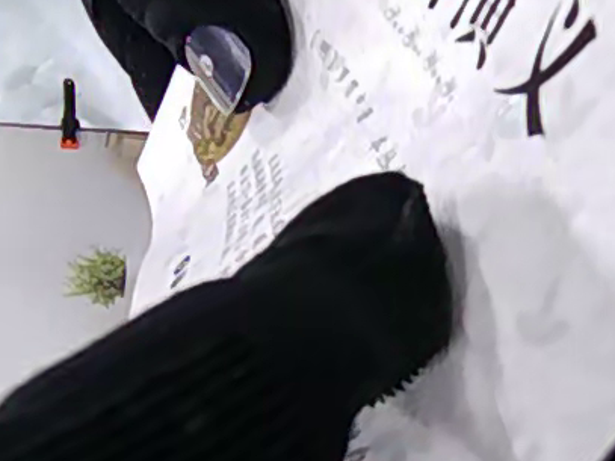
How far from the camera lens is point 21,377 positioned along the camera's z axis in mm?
850

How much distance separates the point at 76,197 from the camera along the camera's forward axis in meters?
1.097

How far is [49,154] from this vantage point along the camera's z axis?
1.161 meters

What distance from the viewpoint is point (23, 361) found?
866 mm

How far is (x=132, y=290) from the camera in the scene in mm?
968

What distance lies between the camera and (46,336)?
2.947 feet
